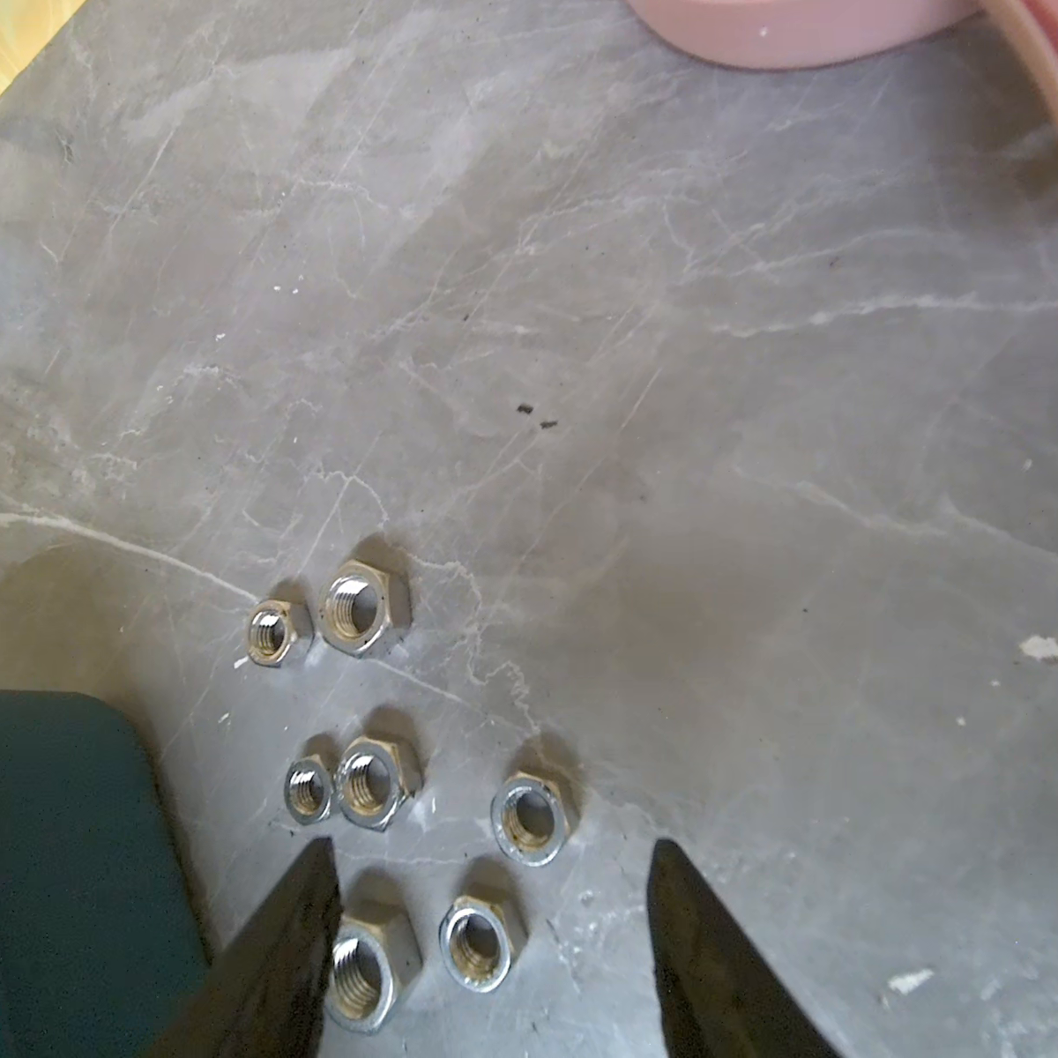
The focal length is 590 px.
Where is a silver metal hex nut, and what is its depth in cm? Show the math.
Location: (484, 935)
Opposite edges: (456, 980), (500, 902)
Apparent span = sqrt((500 - 456)**2 + (980 - 902)**2) = 90 px
Physical span ~ 2.1 cm
Depth = focal length * physical span / apparent span = 590 * 2.1 / 90 = 13.8 cm
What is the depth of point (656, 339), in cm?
16.1
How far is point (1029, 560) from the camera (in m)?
0.123
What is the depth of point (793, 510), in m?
0.142
